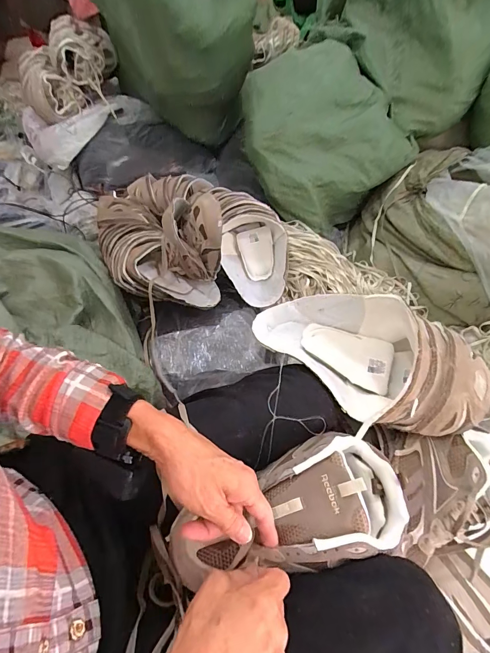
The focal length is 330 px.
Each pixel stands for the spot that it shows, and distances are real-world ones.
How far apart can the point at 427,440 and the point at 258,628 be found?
0.945ft

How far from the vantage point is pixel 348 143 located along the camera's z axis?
36.50 inches

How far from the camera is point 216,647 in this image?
0.22 metres

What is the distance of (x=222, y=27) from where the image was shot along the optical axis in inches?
40.09

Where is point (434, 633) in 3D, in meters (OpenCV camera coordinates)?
(0.147, 0.238, 0.255)

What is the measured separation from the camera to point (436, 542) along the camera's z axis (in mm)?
392

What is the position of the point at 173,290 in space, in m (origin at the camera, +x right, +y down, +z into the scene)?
(-0.163, -0.081, 0.752)

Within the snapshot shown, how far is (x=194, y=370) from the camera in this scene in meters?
0.71

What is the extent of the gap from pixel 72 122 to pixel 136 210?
666 millimetres

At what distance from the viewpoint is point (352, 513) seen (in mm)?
299

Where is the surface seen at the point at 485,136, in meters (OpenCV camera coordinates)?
(0.817, -0.647, 1.117)

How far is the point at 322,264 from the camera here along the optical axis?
0.87 metres

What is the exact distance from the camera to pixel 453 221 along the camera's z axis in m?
0.86

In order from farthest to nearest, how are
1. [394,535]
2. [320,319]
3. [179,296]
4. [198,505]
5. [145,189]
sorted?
[145,189] > [179,296] > [320,319] > [394,535] > [198,505]

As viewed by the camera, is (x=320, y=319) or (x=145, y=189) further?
(x=145, y=189)

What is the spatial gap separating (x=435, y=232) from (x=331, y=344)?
59.1 cm

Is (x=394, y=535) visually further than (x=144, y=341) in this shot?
No

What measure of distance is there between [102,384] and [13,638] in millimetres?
167

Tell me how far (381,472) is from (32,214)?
118.1cm

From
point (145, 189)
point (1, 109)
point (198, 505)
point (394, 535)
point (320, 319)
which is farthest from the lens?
point (1, 109)

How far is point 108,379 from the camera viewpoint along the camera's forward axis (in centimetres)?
30.4

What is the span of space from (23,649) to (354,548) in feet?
0.81
